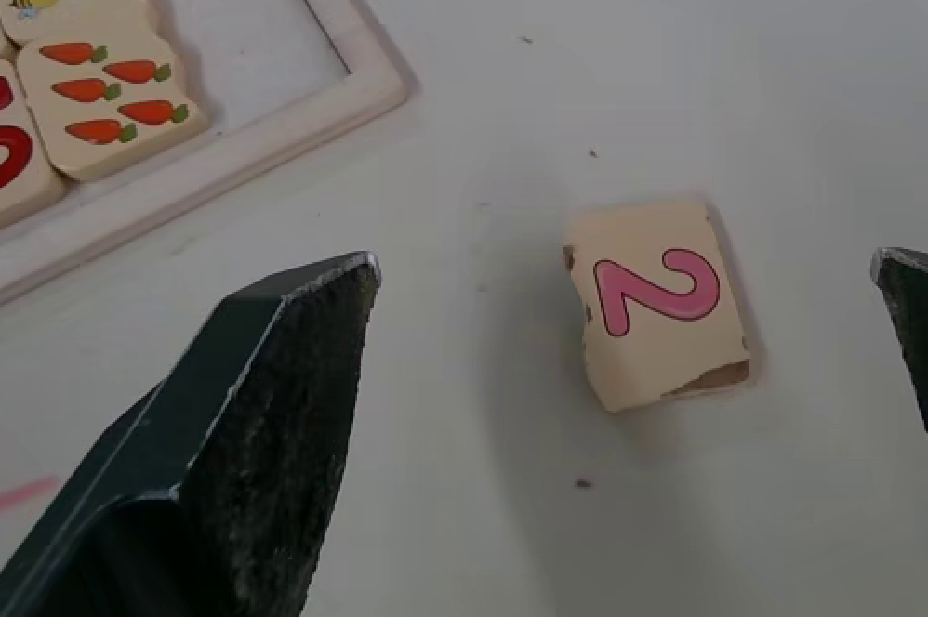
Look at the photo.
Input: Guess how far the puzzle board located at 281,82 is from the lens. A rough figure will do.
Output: approx. 15 cm
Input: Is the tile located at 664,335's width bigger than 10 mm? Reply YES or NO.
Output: YES
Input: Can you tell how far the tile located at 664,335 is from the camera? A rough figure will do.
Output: approx. 12 cm
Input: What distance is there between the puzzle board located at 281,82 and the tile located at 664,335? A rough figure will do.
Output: approx. 9 cm
